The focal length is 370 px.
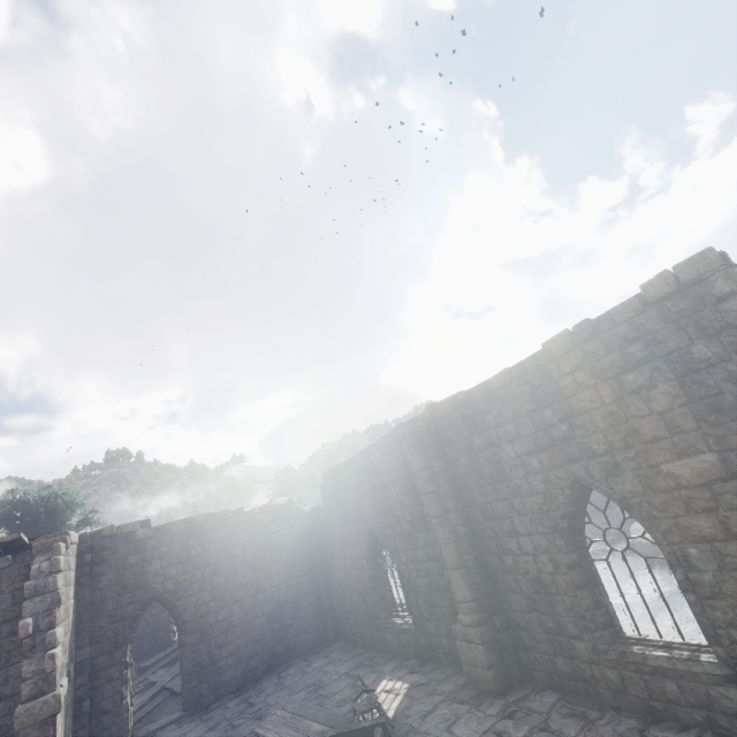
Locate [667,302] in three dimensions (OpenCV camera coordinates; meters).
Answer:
(5.04, -1.12, 6.22)

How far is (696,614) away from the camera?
6062 mm

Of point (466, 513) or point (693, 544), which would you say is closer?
point (693, 544)

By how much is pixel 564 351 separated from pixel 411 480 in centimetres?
632

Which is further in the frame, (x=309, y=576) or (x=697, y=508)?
(x=309, y=576)

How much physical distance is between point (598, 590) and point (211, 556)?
14145 millimetres

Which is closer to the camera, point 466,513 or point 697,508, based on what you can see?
point 697,508

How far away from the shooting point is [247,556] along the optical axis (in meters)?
16.0

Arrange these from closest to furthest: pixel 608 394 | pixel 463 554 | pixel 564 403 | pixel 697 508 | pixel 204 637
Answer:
pixel 697 508, pixel 608 394, pixel 564 403, pixel 463 554, pixel 204 637

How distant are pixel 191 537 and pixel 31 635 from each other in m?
6.69

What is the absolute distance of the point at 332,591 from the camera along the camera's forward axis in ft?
53.8

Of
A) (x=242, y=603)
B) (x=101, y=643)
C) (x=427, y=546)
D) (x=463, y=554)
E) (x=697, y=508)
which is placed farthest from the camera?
(x=242, y=603)

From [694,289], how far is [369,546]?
12.4 metres

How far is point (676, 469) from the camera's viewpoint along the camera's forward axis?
20.2 ft

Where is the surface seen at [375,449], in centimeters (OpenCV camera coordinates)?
(27, 291, 1320)

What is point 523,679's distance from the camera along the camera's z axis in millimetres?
8766

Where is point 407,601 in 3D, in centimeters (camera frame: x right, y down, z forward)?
(128, 776, 1227)

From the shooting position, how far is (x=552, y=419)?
795cm

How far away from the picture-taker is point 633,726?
6.57 metres

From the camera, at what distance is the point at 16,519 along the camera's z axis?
104ft

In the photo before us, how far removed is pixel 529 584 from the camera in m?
8.58

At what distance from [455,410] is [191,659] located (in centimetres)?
1371

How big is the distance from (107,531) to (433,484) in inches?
501
